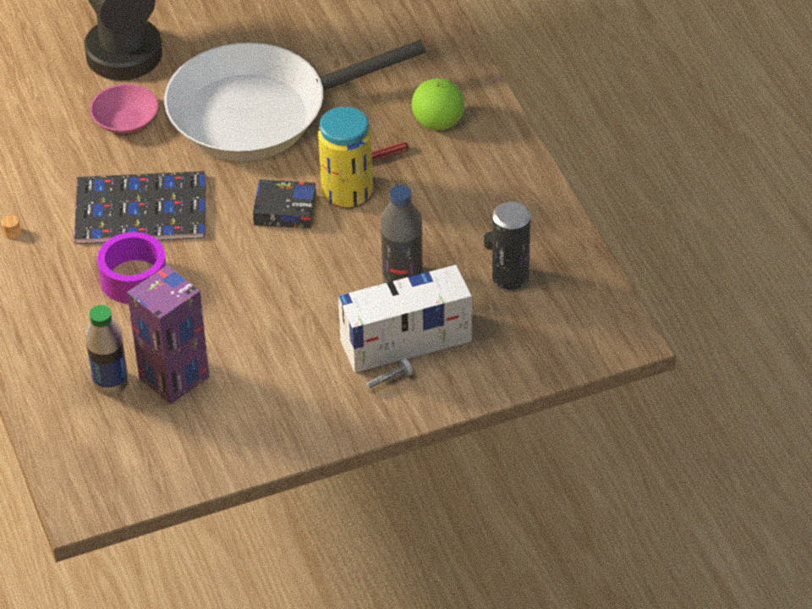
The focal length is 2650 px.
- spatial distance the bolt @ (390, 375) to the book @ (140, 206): 0.50 meters.
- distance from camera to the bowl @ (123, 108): 4.05 meters.
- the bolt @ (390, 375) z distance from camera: 3.66 meters.
